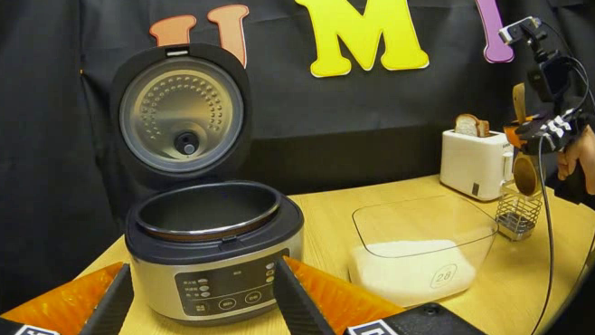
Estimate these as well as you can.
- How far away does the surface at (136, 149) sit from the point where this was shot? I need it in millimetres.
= 380
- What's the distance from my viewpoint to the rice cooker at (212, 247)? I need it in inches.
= 10.2
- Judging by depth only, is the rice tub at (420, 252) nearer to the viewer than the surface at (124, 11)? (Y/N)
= Y
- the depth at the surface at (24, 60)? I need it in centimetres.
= 50.1
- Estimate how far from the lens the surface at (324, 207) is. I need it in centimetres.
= 68.3
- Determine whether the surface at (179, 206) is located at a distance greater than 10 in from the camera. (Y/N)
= Y
